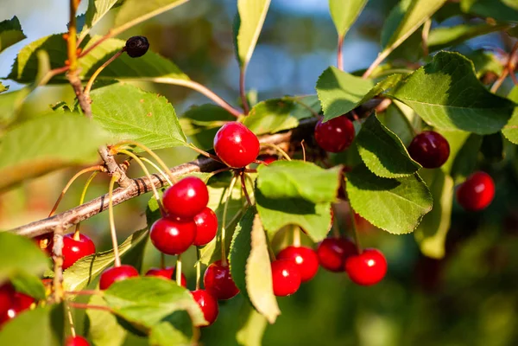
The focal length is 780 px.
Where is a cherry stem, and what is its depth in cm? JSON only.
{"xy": [112, 220], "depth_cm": 28.1}
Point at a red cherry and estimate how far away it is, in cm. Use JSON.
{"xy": [236, 144], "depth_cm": 28.9}
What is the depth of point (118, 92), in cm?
32.0
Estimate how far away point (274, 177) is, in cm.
26.5
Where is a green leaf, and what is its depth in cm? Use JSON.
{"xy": [453, 96], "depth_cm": 29.2}
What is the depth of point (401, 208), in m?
0.305
